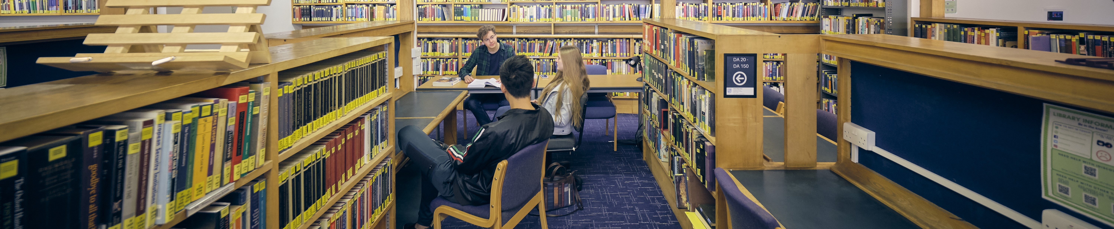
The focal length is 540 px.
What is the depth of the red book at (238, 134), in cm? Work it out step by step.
Edge pixels: (205, 90), (249, 171)
Actual span ≈ 19.6 cm
Span in pixels = sqrt((249 - 205)^2 + (171 - 90)^2) = 92 px
Distance from the camera = focal length * actual span / span in pixels = 540 * 19.6 / 92 = 115.0 cm
